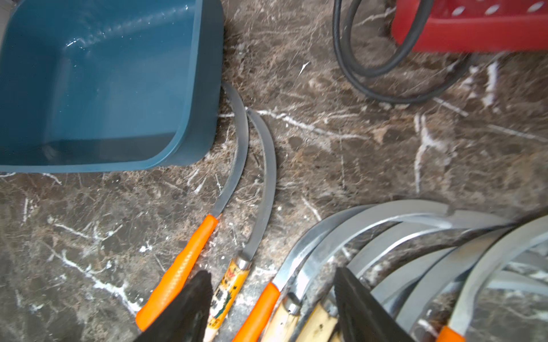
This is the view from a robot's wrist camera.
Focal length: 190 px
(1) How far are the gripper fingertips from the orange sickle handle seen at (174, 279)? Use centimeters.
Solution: I estimate 17.7 centimeters.
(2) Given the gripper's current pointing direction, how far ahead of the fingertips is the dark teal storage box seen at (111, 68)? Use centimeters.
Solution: Approx. 27.7 centimeters.
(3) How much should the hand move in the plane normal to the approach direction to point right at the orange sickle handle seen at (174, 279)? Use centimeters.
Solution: The gripper should go 11.3 centimeters left and 11.2 centimeters down.
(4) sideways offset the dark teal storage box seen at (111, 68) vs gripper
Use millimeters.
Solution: Probably 263 millimeters left.
